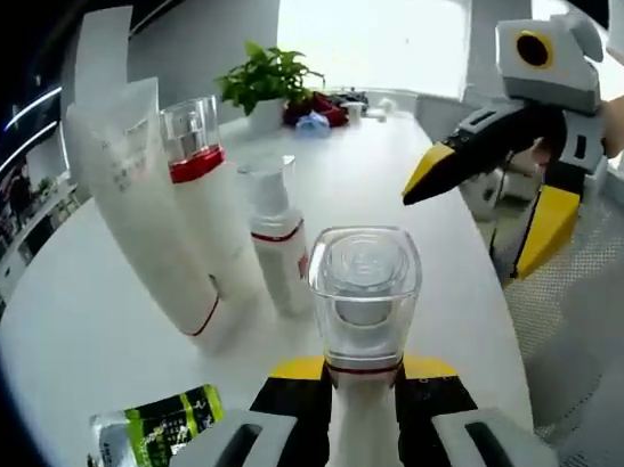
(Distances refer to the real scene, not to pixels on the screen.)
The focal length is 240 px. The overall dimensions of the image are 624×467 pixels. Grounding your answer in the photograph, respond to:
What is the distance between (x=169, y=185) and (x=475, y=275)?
0.879ft

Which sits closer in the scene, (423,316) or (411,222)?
(423,316)

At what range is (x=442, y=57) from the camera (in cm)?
144.7

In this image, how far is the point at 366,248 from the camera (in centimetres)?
6.1

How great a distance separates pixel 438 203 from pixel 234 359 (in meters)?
0.33

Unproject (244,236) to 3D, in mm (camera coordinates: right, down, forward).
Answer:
(-54, 2, 187)

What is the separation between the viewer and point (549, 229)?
0.07 metres

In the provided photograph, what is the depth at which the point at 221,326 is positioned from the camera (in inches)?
6.58

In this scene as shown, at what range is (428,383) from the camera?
0.219ft

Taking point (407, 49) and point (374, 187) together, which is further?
point (407, 49)

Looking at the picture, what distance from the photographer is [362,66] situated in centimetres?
171.0

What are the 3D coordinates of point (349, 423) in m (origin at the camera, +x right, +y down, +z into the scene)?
(0.018, 0.116, 0.113)

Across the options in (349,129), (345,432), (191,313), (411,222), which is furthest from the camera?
(349,129)

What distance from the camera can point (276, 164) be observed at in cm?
12.9

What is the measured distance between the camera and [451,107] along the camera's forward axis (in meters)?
1.05

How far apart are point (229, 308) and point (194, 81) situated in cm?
279.6

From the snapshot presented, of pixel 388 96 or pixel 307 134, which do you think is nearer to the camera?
pixel 307 134

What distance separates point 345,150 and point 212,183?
0.47 meters

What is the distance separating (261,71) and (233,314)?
87.5 cm

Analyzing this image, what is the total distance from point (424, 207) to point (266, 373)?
0.29 metres

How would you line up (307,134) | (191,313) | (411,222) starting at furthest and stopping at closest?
(307,134), (411,222), (191,313)

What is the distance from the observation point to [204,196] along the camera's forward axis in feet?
0.46

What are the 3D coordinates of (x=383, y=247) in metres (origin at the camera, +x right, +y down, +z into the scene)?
(0.019, 0.004, 0.061)
